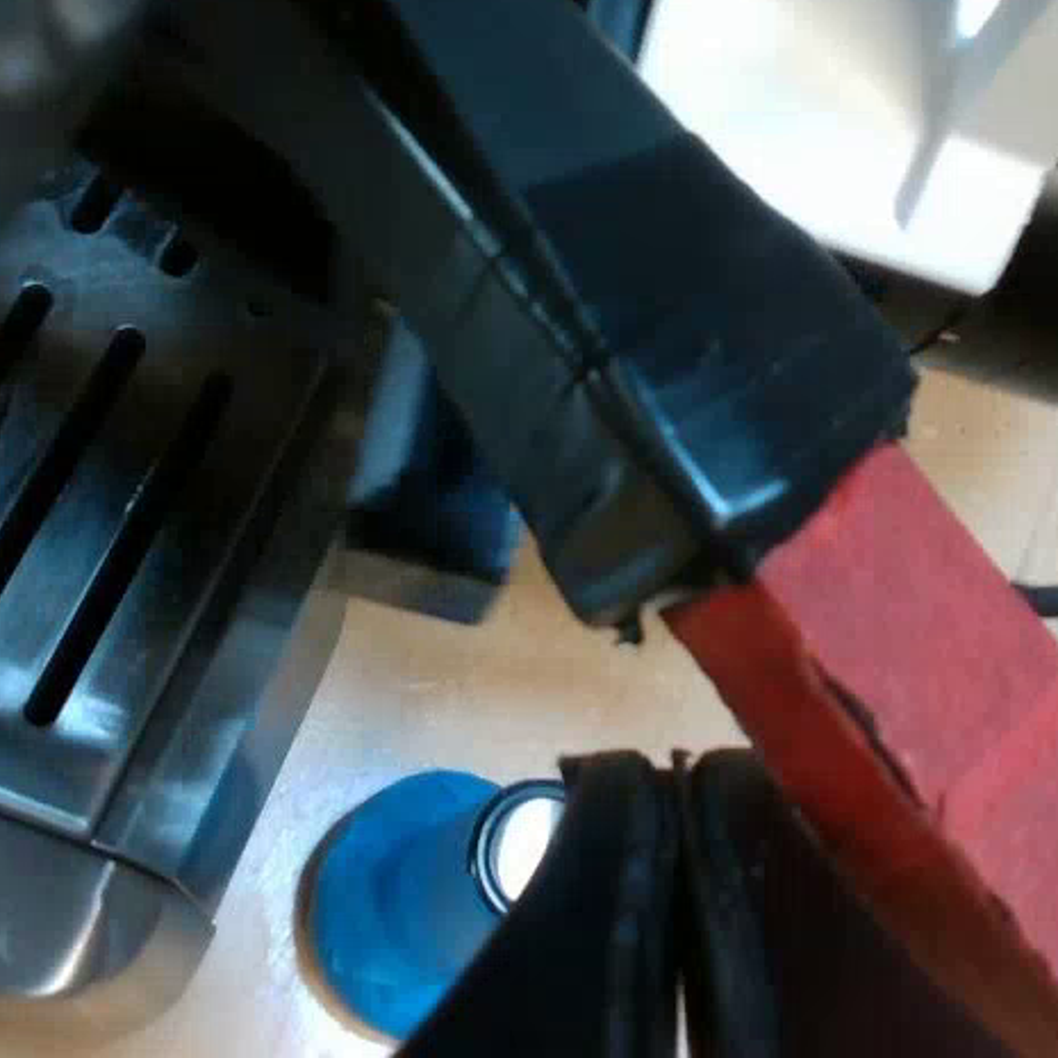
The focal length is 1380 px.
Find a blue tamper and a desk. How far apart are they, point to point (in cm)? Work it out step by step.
Blue tamper: at (397, 911), depth ~ 24.5 cm
Desk: at (437, 695), depth ~ 28.4 cm
Gap in the image plane ~ 3.4 cm
Depth gap = 28.4 - 24.5 = 3.9 cm
Straight-line distance = sqrt(gap in the image plane**2 + depth gap**2) = sqrt(3.4**2 + 3.9**2) = 5.2 cm
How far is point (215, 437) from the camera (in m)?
0.229
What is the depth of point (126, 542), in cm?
21.8
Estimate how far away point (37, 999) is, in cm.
19.6
